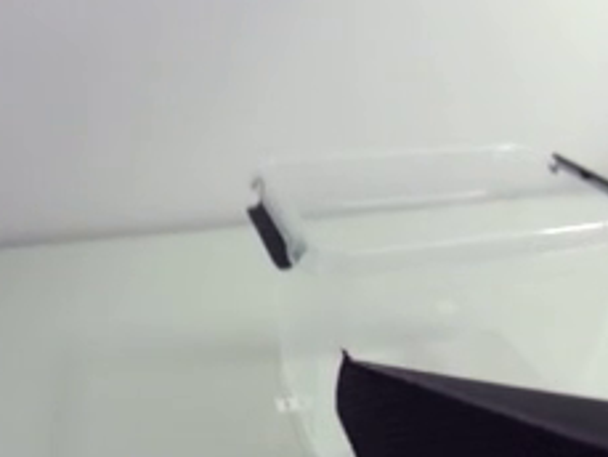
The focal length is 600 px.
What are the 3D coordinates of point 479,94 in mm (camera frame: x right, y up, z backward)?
(273, 197, -875)

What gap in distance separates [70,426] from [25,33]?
47.2 cm

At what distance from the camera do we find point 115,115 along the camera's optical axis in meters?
0.716

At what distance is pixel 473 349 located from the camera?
16.04 inches

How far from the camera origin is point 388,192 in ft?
1.682

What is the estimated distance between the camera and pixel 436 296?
0.373 m

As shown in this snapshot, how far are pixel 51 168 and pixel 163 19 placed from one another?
238mm

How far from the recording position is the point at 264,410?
469 millimetres

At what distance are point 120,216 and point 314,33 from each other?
353 millimetres

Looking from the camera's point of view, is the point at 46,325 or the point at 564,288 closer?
the point at 564,288

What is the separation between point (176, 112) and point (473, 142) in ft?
1.495

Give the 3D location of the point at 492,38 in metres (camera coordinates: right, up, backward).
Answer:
(0.294, 0.275, -0.846)

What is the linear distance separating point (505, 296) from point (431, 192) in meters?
0.152

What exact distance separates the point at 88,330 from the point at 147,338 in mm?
62

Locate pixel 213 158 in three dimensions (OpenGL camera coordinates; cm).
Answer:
(-11.7, 9.2, -78.0)

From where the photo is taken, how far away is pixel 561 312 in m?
0.417

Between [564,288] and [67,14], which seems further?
[67,14]

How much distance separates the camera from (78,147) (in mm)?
716

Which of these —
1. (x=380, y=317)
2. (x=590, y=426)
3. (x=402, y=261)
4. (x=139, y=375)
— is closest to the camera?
(x=590, y=426)

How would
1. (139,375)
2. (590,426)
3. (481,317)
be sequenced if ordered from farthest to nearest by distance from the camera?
1. (139,375)
2. (481,317)
3. (590,426)

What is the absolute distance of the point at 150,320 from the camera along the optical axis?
58.3cm

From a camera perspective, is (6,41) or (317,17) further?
(317,17)

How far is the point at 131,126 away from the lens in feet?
2.386
